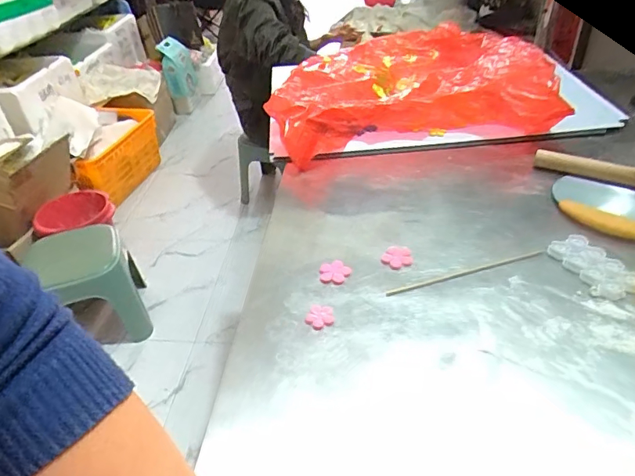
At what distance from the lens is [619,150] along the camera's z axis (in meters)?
0.707

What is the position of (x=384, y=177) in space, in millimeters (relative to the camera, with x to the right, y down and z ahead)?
(101, -92, 727)

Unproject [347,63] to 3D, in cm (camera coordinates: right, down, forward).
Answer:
(5.7, -33.2, 90.9)

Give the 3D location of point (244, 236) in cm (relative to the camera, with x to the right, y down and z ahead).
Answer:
(-30.2, -0.5, 198.6)

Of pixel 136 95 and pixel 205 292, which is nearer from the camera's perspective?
pixel 205 292

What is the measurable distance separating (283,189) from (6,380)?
0.524 meters

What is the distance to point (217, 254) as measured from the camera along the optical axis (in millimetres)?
1917

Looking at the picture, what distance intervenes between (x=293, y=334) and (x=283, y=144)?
361 millimetres

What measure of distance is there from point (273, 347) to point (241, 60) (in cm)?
146.1

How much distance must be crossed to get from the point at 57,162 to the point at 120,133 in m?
0.504

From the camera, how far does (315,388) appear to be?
0.424m

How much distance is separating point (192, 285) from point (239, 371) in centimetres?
138.0

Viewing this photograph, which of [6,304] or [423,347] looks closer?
[6,304]

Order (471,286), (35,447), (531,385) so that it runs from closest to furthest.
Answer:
(35,447) < (531,385) < (471,286)

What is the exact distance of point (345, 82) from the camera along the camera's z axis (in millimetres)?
797

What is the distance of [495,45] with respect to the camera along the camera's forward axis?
846mm

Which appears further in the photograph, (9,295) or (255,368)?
(255,368)

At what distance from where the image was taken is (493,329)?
459 millimetres

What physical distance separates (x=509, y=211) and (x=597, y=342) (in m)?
0.220

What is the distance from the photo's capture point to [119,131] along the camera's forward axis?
221.2cm

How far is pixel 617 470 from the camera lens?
0.345m

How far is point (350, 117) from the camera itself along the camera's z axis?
2.566ft

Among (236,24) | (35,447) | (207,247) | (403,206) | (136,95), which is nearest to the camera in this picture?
(35,447)
